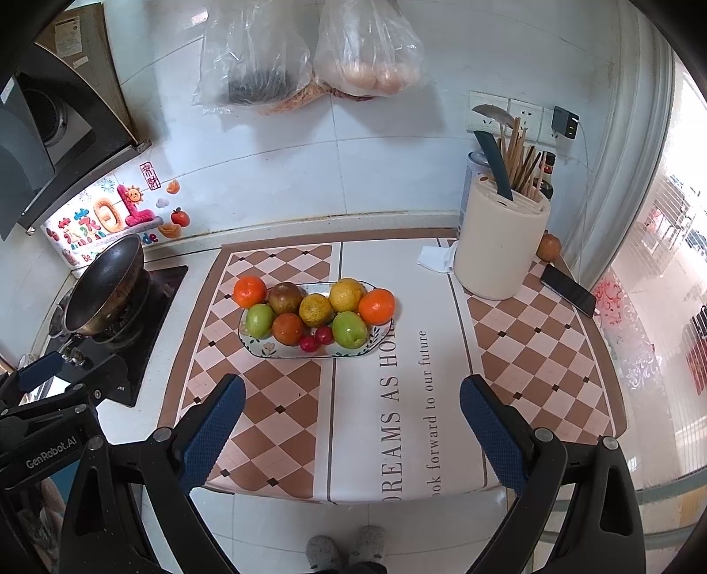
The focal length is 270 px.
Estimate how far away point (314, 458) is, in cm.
34.9
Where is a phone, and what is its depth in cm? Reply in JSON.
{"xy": [568, 289], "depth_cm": 47.2}
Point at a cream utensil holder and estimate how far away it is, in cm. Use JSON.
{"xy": [501, 247], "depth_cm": 39.5}
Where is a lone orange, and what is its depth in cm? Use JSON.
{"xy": [549, 247], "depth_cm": 51.1}
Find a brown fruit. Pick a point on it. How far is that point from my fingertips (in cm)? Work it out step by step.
Where the fingertips would meet: at (353, 375), depth ≈ 12.9 cm
Brown fruit: at (286, 297), depth ≈ 46.3 cm
Ahead = object depth − fingertip depth = 46.3 − 12.9 = 33.4 cm
Right of the fingertips ≈ -11.4 cm
Down from the fingertips ≈ -4.0 cm
Total distance = √(ahead² + right² + down²) = √(33.4² + (-11.4)² + (-4.0)²) = 35.5 cm
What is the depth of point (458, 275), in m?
0.514
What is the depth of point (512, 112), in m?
0.383
